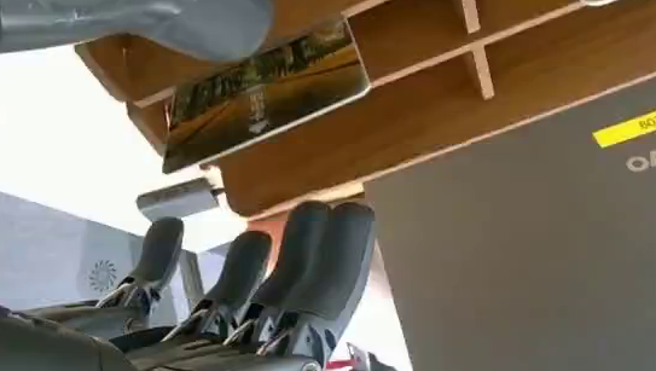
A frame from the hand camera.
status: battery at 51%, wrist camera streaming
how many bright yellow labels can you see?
there's one bright yellow label.
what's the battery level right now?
51%
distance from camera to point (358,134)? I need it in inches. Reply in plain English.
The camera sees point (358,134) at a depth of 7.3 in.
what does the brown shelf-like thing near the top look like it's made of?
it looks like it's made of wood.
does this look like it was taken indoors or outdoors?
it looks like it was taken indoors.
